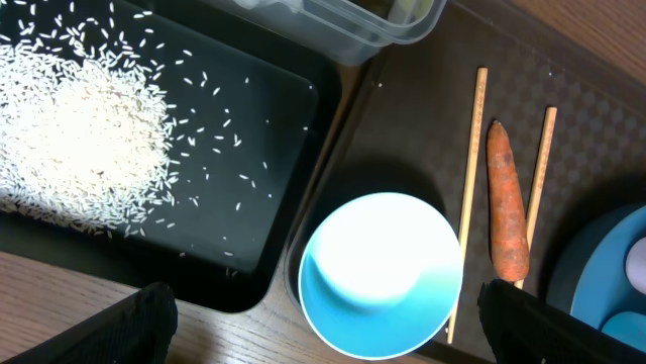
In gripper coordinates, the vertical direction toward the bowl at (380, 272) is down.
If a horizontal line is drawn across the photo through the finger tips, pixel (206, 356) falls below it.
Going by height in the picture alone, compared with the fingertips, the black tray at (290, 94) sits higher.
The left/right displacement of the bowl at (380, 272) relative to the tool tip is 4.4 cm right.
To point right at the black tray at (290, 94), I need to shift 2.7 cm left and 2.2 cm up.
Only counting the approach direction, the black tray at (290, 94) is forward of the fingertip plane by 18.5 cm.
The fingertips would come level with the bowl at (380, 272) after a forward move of 13.2 cm.
